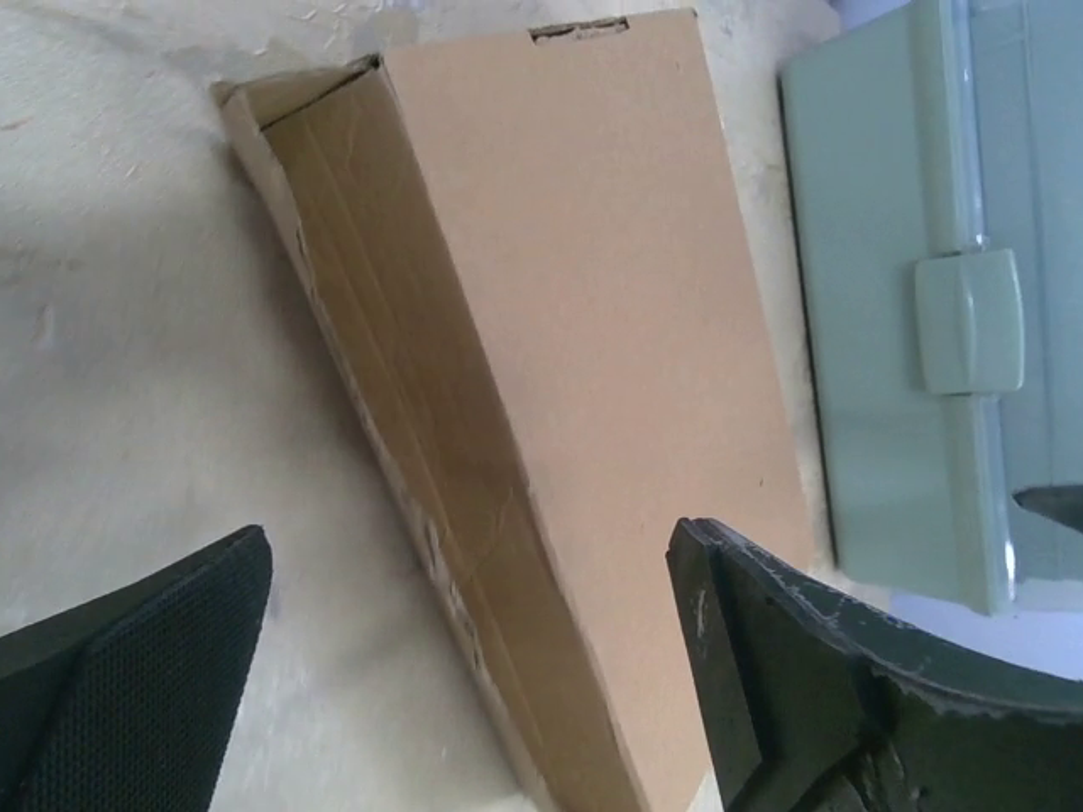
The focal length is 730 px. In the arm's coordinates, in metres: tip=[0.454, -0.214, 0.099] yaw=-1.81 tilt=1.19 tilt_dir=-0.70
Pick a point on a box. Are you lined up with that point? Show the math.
Box: pixel (491, 178)
Spot straight below the gripper: (260, 525)
Gap right in the image ≈ 0.022 m
Gap up in the image ≈ 0.091 m
Image right, in the arm's axes = (cos(yaw), sin(yaw)) = (cos(-1.81), sin(-1.81)) = (-0.237, -0.972)
Image up, in the arm's axes = (-sin(yaw), cos(yaw)) = (0.972, -0.237)
Move = gap right × image right + gap up × image up = 0.022 × (-0.237, -0.972) + 0.091 × (0.972, -0.237) = (0.083, -0.043) m
New position = tip + move = (0.454, -0.214) + (0.083, -0.043) = (0.537, -0.257) m
Length of the move = √(0.083² + (-0.043)²) = 0.093 m
Lined up (within 0.02 m)? 0.093 ≥ 0.02, so no
